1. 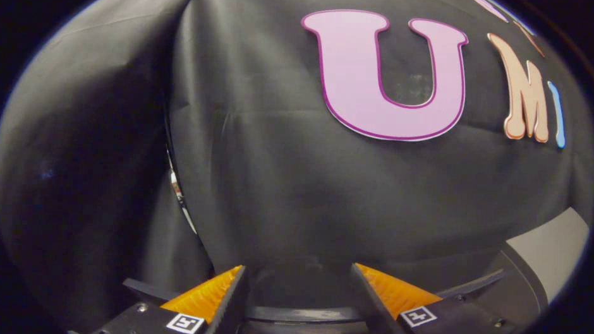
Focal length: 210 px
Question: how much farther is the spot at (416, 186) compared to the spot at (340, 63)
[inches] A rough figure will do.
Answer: Looks like 2 in.

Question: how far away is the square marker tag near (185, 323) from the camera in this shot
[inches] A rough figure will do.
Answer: Estimated at 2 in.

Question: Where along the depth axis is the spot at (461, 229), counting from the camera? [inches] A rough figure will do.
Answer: I'd estimate 14 in.

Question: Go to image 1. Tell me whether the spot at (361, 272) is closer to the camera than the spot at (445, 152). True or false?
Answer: True.

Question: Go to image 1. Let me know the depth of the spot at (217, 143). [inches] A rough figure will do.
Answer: Somewhere near 14 in.

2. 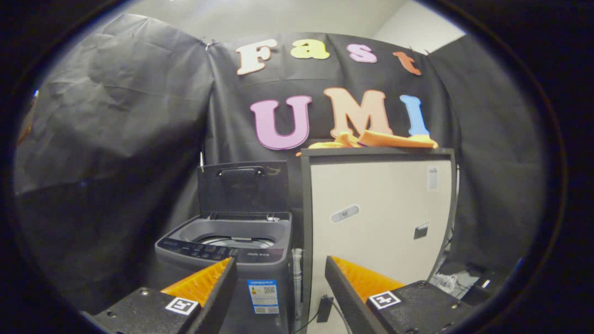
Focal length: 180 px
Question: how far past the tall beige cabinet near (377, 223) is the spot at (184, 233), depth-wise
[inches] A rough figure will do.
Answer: Close to 7 in.

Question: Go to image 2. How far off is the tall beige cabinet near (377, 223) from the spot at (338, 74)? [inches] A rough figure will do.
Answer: Close to 34 in.

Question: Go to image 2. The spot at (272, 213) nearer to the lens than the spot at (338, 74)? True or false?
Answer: True.

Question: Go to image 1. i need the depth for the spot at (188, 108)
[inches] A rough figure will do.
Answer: Its depth is about 13 in.

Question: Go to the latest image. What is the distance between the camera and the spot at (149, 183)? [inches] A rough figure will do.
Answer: Close to 20 in.

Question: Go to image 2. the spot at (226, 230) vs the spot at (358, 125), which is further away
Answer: The farther one is the spot at (358, 125).

